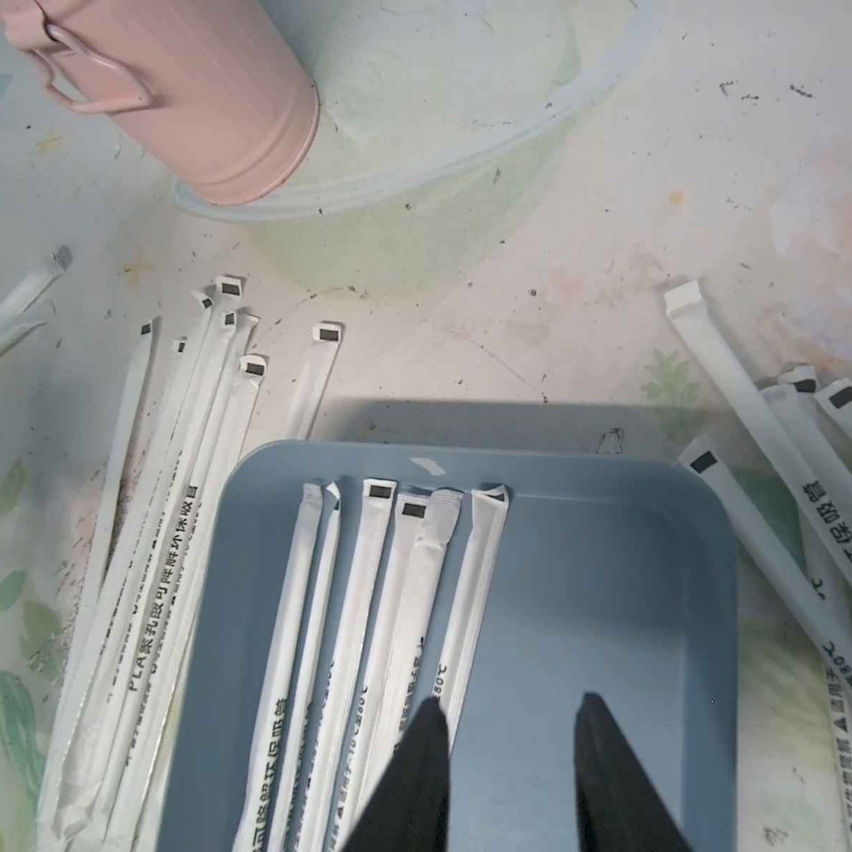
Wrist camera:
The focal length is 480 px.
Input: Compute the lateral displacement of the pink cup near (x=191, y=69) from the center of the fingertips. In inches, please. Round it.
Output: left by 5 inches
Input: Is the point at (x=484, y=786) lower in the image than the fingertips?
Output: yes
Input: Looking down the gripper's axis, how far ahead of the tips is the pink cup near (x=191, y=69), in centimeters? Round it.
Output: 19 centimeters
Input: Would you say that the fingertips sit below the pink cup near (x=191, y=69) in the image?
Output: yes
